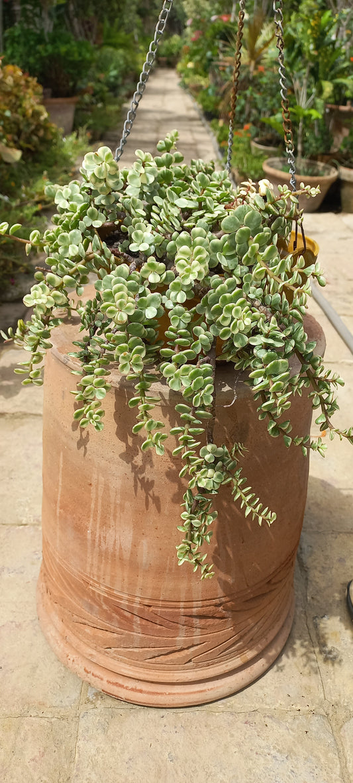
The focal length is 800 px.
What is the real-world size of the potted plant in background near (302, 132) at its longest?
(1) 0.70 m
(2) 0.99 m
1
the depth at the potted plant in background near (302, 132)?
(1) 4.24 m
(2) 2.02 m
1
